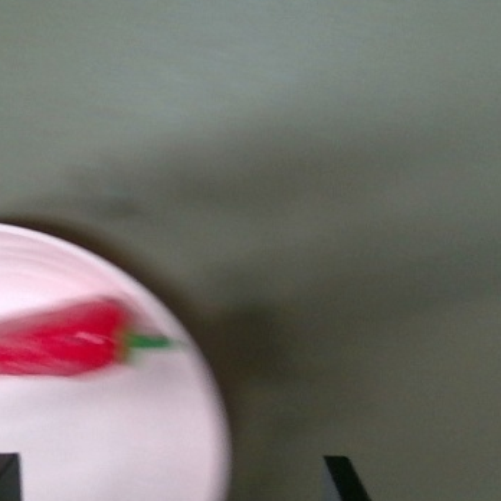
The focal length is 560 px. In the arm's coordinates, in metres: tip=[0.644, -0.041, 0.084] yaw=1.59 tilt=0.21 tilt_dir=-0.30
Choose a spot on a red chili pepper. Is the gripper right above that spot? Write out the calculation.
Red chili pepper: at (17, 349)
Where the gripper would land: (193, 362)
Gap right in the picture ≈ -0.073 m
Gap up in the picture ≈ 0.006 m
Picture right, in the arm's axes = (cos(yaw), sin(yaw)) = (cos(1.59), sin(1.59)) = (-0.019, 1.000)
Picture up, in the arm's axes = (-sin(yaw), cos(yaw)) = (-1.000, -0.019)
Move = gap right * picture right + gap up * picture up = -0.073 * (-0.019, 1.000) + 0.006 * (-1.000, -0.019) = (-0.005, -0.073) m
New position = tip + move = (0.644, -0.041) + (-0.005, -0.073) = (0.639, -0.114) m
Distance to move = sqrt((-0.005)^2 + (-0.073)^2) = 0.073 m
Lined up (within 0.02 m)? 0.073 >= 0.02, so no
